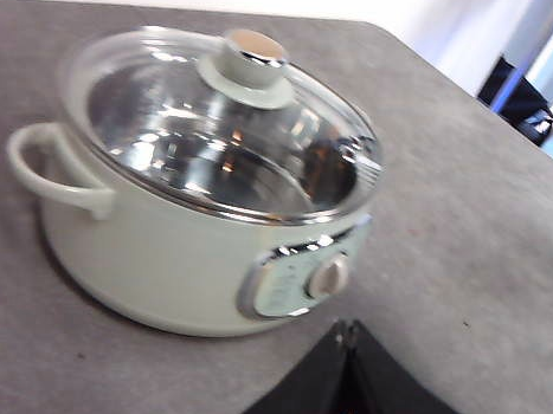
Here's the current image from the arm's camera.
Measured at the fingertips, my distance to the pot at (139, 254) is ten inches.
